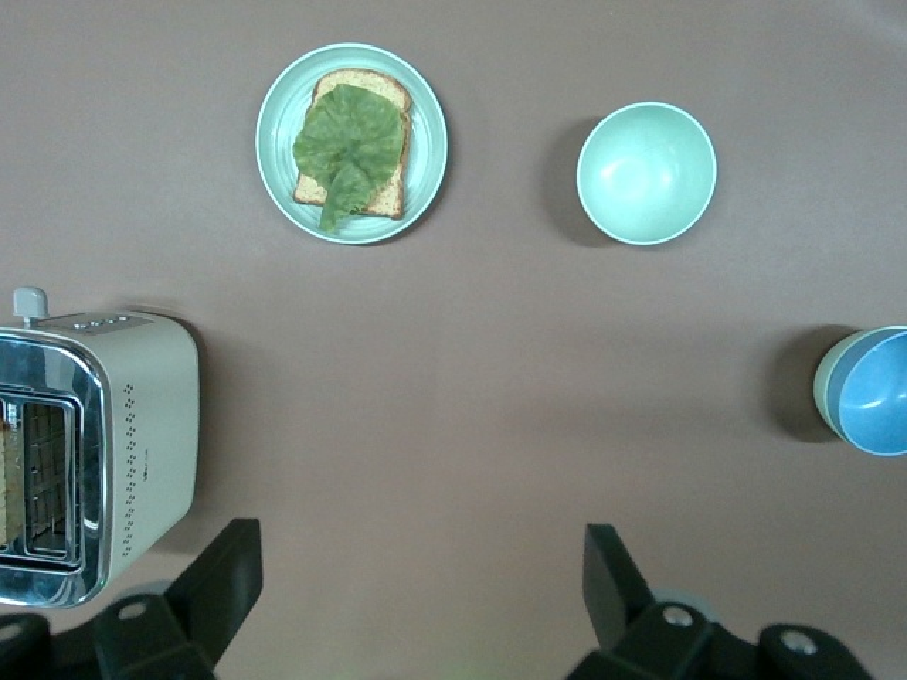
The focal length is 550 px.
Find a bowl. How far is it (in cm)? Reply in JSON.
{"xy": [646, 169], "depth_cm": 57.2}
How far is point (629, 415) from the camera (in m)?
0.625
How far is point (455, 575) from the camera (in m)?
0.662
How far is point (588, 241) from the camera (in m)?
0.596
